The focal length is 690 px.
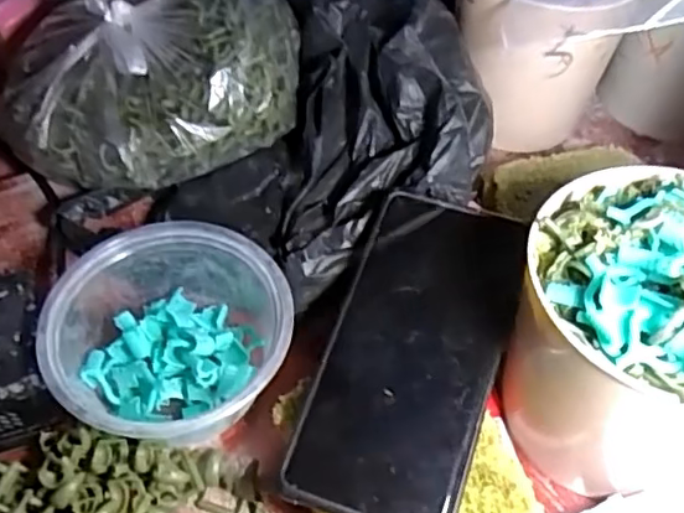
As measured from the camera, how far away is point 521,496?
30.2 cm

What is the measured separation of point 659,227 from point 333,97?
0.211 metres

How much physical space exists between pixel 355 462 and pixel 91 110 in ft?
0.873

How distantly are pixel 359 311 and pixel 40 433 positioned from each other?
16.6cm

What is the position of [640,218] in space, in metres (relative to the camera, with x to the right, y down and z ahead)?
(0.117, -0.015, 0.276)

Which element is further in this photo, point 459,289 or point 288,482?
point 459,289

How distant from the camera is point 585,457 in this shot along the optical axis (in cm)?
33.5

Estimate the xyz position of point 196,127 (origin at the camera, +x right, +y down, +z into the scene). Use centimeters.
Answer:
(-8.3, -7.3, 39.2)

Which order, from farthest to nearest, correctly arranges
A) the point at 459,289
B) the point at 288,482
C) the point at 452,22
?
the point at 452,22 > the point at 459,289 > the point at 288,482

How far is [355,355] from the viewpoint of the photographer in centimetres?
31.6

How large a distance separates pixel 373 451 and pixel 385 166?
0.162m

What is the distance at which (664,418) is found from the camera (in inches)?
13.09

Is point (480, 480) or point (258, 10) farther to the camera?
point (258, 10)

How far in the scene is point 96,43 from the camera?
1.380 ft

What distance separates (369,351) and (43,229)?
242 mm

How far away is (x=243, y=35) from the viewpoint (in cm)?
39.4

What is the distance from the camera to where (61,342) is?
1.065 feet

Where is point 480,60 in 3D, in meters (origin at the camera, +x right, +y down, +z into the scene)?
(0.088, -0.125, 0.444)

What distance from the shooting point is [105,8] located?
418mm

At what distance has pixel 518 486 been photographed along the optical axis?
0.303m

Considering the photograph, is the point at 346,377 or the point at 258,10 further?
the point at 258,10

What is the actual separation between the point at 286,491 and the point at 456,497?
0.230 feet

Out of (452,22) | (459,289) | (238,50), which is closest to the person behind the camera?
(459,289)
